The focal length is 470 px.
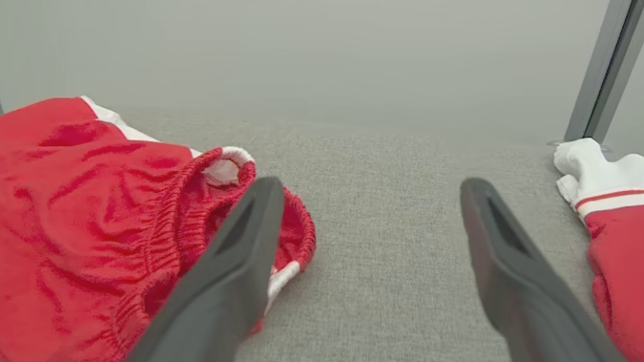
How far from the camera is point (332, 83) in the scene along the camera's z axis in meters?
0.721

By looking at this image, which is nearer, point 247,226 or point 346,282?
point 247,226

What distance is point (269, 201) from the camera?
9.8 cm

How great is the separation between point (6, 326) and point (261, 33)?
561 mm

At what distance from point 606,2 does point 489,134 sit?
246 millimetres

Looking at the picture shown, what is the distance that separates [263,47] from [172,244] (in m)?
0.537

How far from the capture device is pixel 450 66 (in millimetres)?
668

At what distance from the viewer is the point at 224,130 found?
1.373ft

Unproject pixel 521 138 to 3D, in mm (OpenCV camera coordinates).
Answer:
(312, -66, 702)

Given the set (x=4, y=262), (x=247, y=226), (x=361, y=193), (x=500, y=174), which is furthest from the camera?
(x=500, y=174)

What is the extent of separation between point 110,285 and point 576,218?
279 mm

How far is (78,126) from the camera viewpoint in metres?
0.351

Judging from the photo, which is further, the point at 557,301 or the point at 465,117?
the point at 465,117

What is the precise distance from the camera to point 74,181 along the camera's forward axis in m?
0.274

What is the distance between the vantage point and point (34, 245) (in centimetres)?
24.6

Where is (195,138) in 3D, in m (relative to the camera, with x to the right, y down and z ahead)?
(-0.104, -0.035, 0.400)

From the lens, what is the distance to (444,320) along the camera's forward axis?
229 mm
